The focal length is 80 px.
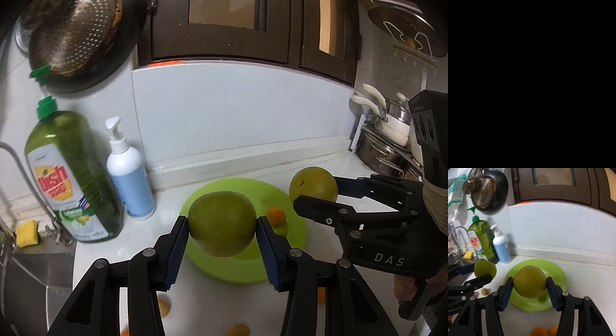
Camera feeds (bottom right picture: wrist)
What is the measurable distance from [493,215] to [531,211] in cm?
18.9

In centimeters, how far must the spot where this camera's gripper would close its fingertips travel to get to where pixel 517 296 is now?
14.0

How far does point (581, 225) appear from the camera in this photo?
10.24 inches

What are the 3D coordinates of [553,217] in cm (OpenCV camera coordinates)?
(8.4, -13.3, 27.9)

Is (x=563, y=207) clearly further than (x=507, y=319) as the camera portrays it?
Yes

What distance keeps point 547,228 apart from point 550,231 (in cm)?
1.7

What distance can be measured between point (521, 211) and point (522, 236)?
0.386ft

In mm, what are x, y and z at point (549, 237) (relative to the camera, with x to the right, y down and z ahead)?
(75, -62, 334)

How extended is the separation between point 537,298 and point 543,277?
0.153m

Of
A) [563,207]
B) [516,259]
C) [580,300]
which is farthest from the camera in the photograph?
[516,259]

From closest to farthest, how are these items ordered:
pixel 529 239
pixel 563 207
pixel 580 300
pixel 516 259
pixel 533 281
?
pixel 580 300
pixel 533 281
pixel 563 207
pixel 529 239
pixel 516 259

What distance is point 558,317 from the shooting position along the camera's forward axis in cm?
16.0

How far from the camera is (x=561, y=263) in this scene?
1.122ft

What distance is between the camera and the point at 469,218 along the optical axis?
0.369 metres

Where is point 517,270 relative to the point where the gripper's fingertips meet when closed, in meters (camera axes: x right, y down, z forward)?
(-0.054, 0.031, 0.182)

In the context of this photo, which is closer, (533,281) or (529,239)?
(533,281)

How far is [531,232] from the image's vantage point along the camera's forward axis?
1.124 feet

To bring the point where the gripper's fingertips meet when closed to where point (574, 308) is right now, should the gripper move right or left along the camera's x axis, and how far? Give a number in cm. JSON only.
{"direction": "right", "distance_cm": 4.8}

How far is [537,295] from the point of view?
10.0cm

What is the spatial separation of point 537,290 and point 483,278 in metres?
0.090

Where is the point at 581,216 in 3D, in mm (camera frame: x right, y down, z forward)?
(187, -137, 241)

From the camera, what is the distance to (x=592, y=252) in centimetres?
30.2

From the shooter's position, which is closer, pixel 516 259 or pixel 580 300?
pixel 580 300

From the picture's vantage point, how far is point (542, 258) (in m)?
0.385

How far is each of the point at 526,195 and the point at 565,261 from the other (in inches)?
14.30

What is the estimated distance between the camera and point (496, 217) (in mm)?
333

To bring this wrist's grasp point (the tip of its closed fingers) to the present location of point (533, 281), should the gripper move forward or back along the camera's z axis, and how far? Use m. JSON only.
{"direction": "back", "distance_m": 0.030}
